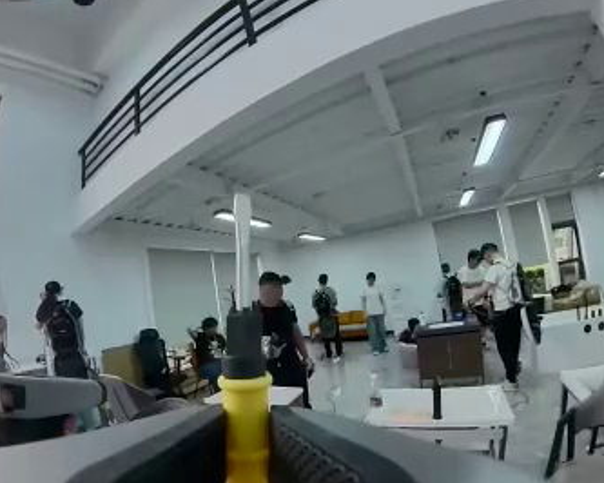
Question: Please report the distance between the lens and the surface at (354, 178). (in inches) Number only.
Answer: 157.5

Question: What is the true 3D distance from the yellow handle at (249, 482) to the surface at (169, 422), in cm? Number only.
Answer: 4.0

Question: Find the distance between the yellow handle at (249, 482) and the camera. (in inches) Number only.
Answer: 3.1

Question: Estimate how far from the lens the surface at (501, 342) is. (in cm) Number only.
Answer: 277.5

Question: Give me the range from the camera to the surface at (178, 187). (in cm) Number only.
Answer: 322.1

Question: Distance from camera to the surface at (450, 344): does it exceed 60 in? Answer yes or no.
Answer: Yes.

